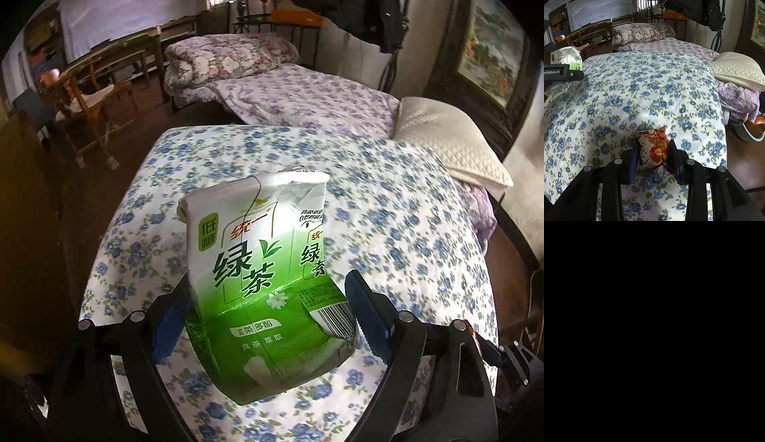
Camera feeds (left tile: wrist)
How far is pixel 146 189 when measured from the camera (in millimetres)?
218

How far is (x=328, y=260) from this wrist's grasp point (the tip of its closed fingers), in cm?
6.9

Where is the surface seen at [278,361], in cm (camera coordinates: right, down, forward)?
(0.2, 6.5, 7.9)

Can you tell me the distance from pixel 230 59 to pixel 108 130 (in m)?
1.007

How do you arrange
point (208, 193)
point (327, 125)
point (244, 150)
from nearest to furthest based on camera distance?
1. point (208, 193)
2. point (244, 150)
3. point (327, 125)

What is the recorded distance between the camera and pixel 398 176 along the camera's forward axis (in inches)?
9.86

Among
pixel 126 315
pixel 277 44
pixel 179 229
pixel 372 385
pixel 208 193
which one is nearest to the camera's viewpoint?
pixel 208 193

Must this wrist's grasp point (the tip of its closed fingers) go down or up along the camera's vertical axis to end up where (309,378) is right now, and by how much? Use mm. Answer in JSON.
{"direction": "down", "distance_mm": 40}

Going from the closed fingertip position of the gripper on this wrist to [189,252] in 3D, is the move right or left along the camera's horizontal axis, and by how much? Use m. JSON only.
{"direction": "left", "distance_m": 0.031}

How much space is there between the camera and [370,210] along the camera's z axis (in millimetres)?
212

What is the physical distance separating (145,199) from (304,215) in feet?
0.652

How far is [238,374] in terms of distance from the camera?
0.074m

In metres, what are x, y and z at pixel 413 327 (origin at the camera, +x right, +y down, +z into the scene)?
(0.055, 0.043, 0.060)

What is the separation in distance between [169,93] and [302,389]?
1.466 metres

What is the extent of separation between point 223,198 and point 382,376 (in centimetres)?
17.7

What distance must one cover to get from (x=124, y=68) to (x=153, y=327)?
11.186ft

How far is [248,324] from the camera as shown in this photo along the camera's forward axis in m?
0.093

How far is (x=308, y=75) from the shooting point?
1020 mm

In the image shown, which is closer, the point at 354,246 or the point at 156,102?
the point at 354,246

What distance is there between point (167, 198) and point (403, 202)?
0.278 meters

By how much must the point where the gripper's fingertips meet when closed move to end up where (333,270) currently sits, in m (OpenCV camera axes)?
(0.053, 0.011, 0.041)

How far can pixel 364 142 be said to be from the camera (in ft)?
0.945

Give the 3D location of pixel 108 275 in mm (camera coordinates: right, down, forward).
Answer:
(-164, 57, 156)

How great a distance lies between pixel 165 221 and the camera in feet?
0.642

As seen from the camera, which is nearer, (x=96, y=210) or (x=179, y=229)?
(x=179, y=229)

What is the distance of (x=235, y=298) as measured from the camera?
9.8cm

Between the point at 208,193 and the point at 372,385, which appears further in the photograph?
the point at 372,385
